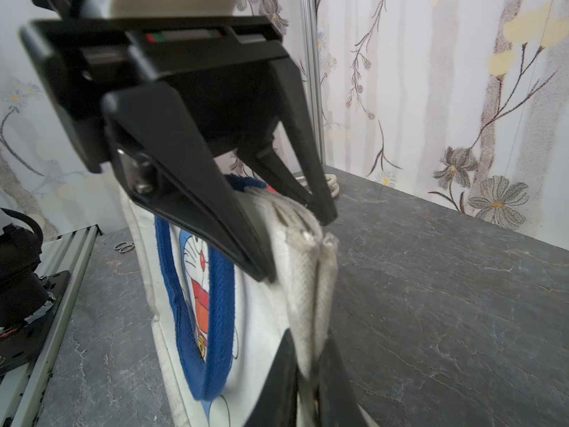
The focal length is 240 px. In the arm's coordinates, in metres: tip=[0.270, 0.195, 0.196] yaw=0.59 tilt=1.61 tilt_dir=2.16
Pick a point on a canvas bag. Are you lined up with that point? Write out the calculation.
Canvas bag: pixel (224, 316)
Where the gripper would land if it went straight down: (306, 344)
Error right in the image ≈ -0.045 m
Error up in the image ≈ 0.029 m
Image right, in the arm's axes = (cos(yaw), sin(yaw)) = (cos(0.59), sin(0.59)) = (0.831, 0.556)
Image up, in the arm's axes = (-sin(yaw), cos(yaw)) = (-0.556, 0.831)
Move = error right · image right + error up · image up = -0.045 · (0.831, 0.556) + 0.029 · (-0.556, 0.831) = (-0.054, -0.001) m
Goal = tip + move = (0.270, 0.195) + (-0.054, -0.001) = (0.216, 0.194) m
Distance to move = √((-0.054)² + (-0.001)²) = 0.054 m
Lined up (within 0.02 m)? 0.054 ≥ 0.02, so no
